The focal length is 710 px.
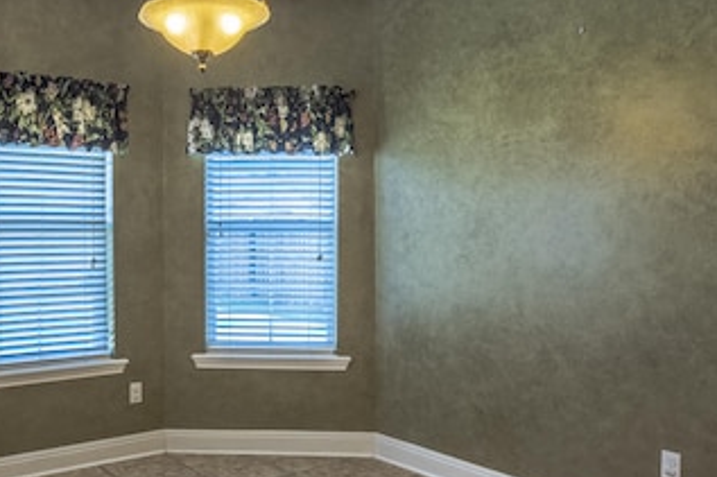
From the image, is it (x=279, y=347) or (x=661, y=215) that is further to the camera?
(x=279, y=347)

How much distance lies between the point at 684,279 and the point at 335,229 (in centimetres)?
180

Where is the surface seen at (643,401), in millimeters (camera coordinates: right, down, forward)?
(1151, 685, 3217)

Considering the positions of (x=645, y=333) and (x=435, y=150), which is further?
(x=435, y=150)

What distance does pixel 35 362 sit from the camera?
141 inches

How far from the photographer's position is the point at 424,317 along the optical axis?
13.2 ft

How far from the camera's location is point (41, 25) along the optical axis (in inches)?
140

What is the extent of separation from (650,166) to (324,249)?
1745 mm

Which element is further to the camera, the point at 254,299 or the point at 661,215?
the point at 254,299

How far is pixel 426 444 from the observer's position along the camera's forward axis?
4.01 m

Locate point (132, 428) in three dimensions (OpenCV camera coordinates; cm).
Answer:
(-133, 112, 396)

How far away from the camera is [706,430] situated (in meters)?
3.05

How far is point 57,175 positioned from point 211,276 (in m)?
1.07

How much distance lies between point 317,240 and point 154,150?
1.09 metres

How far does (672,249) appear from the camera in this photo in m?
3.13

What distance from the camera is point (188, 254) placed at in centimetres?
408

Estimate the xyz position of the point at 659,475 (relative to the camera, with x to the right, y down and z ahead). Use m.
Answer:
(1.20, 0.98, 3.17)

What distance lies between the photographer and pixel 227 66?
406 centimetres

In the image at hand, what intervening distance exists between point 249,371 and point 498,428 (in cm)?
141

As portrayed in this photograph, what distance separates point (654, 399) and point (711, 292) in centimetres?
49

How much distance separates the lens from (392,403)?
13.7 feet
